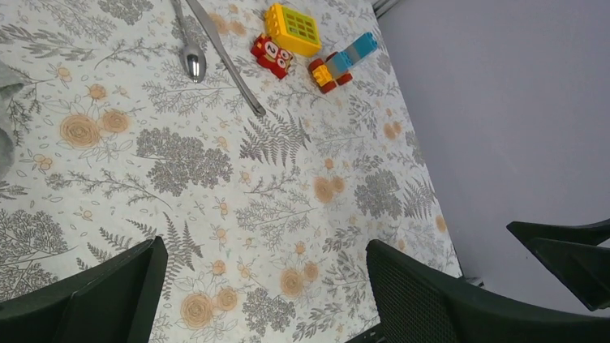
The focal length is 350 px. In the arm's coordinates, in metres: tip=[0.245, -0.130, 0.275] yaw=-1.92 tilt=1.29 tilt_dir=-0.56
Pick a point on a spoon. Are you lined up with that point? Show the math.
Spoon: at (191, 57)
Spot straight below the gripper: (111, 290)
Offset right in the picture ≈ 0.056 m
Offset up in the picture ≈ 0.322 m
Picture right, in the arm's axes = (cos(yaw), sin(yaw)) = (cos(-1.92), sin(-1.92)) = (-0.342, -0.940)
Picture up, in the arm's axes = (-sin(yaw), cos(yaw)) = (0.940, -0.342)
Move = offset right × picture right + offset up × picture up = 0.056 × (-0.342, -0.940) + 0.322 × (0.940, -0.342) = (0.284, -0.163) m
Goal = tip + move = (0.245, -0.130) + (0.284, -0.163) = (0.529, -0.293) m
Length of the move = √(0.284² + (-0.163)²) = 0.327 m
Lined up (within 0.02 m)? 0.327 ≥ 0.02, so no
